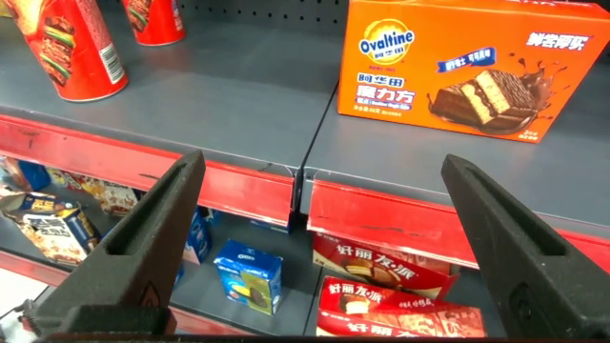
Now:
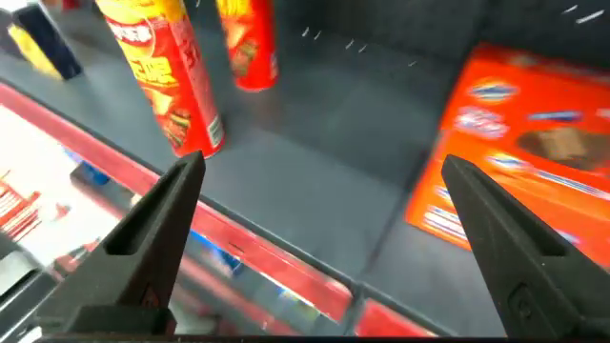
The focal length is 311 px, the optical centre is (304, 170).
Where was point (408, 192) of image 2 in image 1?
[334, 94]
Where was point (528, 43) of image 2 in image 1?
out of view
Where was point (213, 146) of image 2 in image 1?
[113, 81]
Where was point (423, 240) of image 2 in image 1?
[357, 125]
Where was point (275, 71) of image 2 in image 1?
[180, 22]
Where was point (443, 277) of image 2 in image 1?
[384, 148]
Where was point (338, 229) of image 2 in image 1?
[267, 129]
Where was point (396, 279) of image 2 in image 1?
[338, 156]
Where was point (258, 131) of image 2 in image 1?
[166, 71]
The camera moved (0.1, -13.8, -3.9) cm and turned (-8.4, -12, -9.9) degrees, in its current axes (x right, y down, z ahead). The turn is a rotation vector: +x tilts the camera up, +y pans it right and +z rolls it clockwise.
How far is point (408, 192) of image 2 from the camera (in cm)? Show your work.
Same point in image 1: (334, 94)
Lens distortion: small
Corrected for the turn = (334, 94) rotated by (8.4, 12, 9.9) degrees = (424, 51)
Shift in y = 51 − 192 = -141 px
Pixels from centre = 51 − 170 = -119 px
Depth = (focal length × move down − pixels from centre × move ahead) ÷ shift = (311 × (-13.8) − (-119) × (-3.9)) ÷ (-141) = (-4291.8 − 464.1) ÷ (-141) = -4755.9 ÷ (-141) = 33.7 cm
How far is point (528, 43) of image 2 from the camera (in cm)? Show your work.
Same point in image 1: out of view, so can't triangulate
Estimated depth ≈ 39.7 cm
